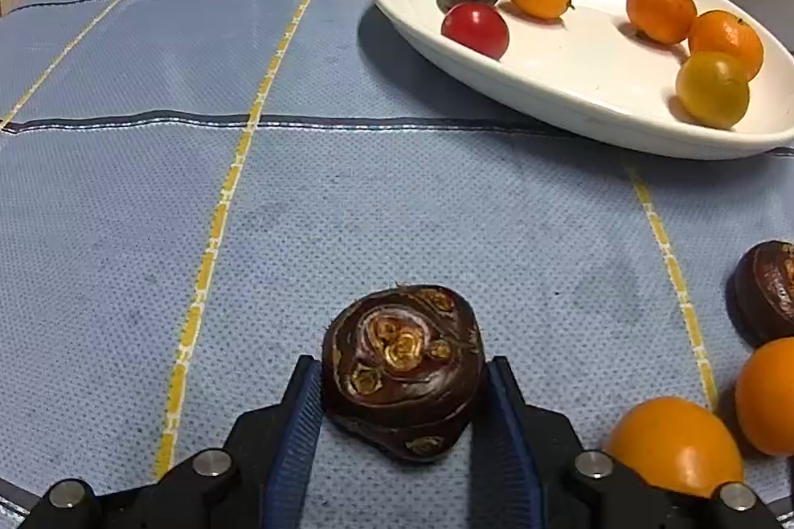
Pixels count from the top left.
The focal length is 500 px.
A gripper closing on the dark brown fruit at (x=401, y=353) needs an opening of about 37 millimetres.
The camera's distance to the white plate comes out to 221 millimetres.
